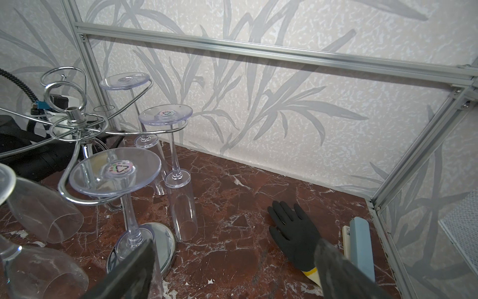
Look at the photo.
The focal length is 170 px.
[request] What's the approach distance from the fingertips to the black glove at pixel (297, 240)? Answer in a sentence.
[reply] The gripper's remaining advance to be level with the black glove at pixel (297, 240) is 21.4 cm.
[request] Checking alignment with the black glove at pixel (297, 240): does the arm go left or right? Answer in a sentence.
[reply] To reach the black glove at pixel (297, 240), the hand has to go right.
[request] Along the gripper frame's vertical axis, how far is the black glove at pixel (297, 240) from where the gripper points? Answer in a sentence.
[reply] The up/down move of the end effector in its own frame that lines it up with the black glove at pixel (297, 240) is 28.4 cm down.
